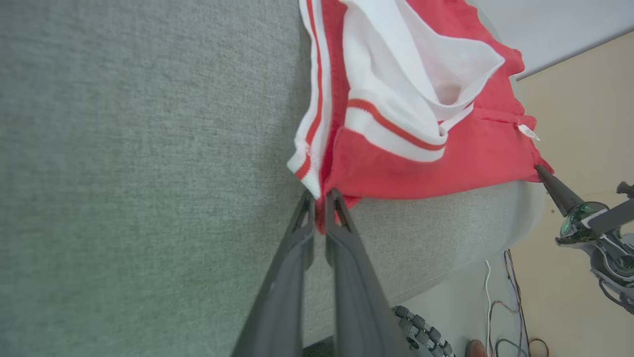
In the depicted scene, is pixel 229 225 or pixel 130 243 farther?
pixel 229 225

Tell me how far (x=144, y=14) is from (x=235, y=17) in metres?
0.042

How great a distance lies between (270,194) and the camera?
0.123 m

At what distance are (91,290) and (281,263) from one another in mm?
71

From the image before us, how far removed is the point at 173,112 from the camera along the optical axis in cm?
10.0

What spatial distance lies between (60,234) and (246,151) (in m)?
0.072

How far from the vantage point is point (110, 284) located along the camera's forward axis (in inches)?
3.31

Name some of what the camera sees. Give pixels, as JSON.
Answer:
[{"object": "garment", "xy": [476, 149]}]

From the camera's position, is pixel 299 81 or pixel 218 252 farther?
pixel 299 81

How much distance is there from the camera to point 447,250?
0.734 feet

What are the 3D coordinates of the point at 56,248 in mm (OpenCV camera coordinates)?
(-84, 25, 74)

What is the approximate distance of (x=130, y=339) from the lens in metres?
0.087

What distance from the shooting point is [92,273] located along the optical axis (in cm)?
8.0

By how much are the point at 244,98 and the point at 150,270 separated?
3.33 inches

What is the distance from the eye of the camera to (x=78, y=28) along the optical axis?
8.4 centimetres

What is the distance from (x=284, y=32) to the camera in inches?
5.54

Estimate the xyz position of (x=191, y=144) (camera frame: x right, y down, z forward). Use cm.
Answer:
(-5.3, -1.2, 10.3)
